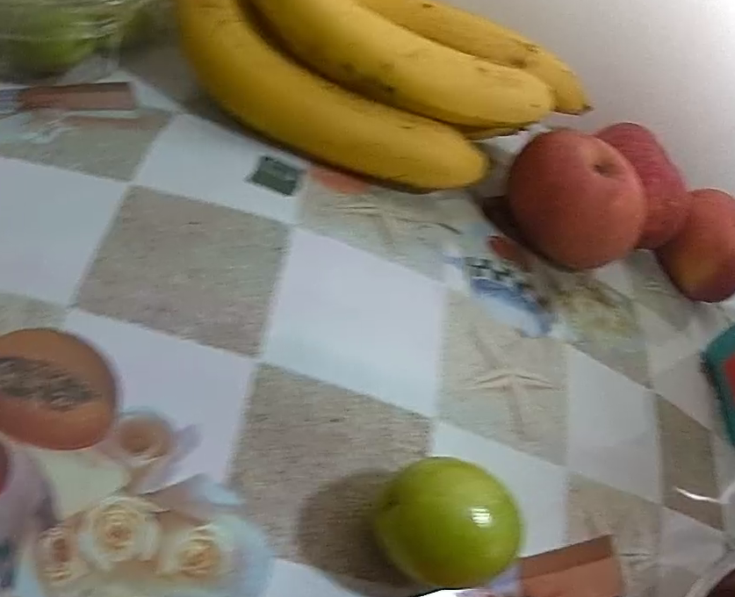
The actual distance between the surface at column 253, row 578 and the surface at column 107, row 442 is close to 2.4 inches.
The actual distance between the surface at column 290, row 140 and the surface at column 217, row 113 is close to 1.6 inches.
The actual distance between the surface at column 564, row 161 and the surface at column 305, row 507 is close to 7.8 inches.
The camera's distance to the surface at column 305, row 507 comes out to 6.2 inches.
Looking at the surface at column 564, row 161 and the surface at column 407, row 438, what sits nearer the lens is the surface at column 407, row 438.
